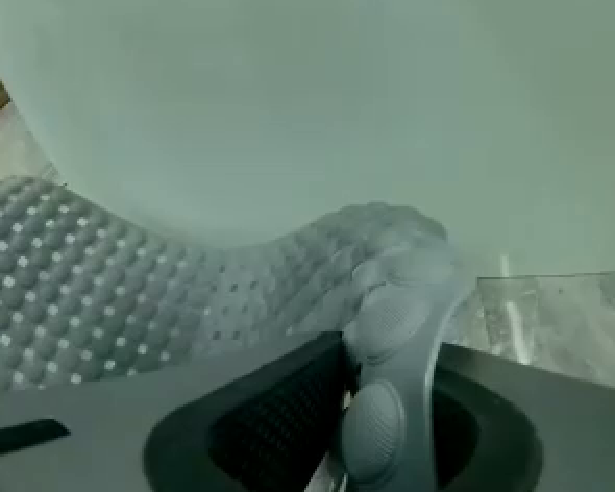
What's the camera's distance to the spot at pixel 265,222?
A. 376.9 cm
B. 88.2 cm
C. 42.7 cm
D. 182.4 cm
C. 42.7 cm
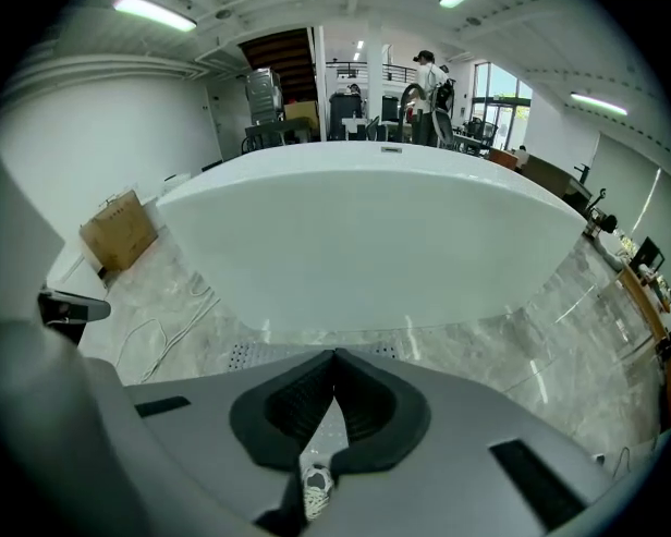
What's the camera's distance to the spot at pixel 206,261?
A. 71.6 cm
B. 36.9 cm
B. 36.9 cm
